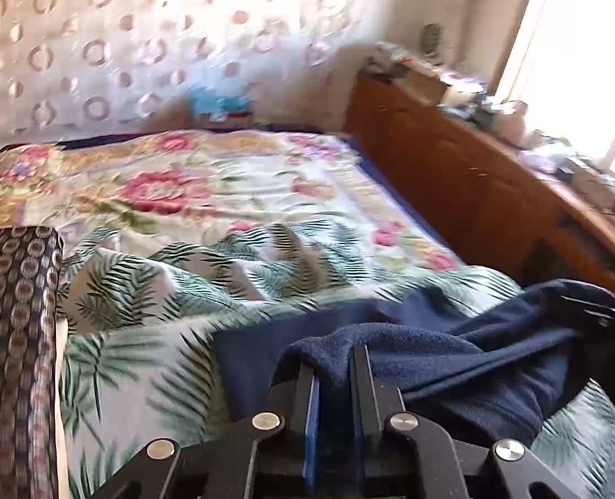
the wooden dresser at 483,176 depth value:
1.3 m
further back: the palm-leaf bedspread at 133,343 or the surface at 255,174:
the surface at 255,174
distance from the palm-leaf bedspread at 133,343 to the wooden dresser at 483,176:
1.5 m
camera-to-surface at 328,0 distance:
1.6 m
lens-to-surface at 134,218 distance:
0.8 m
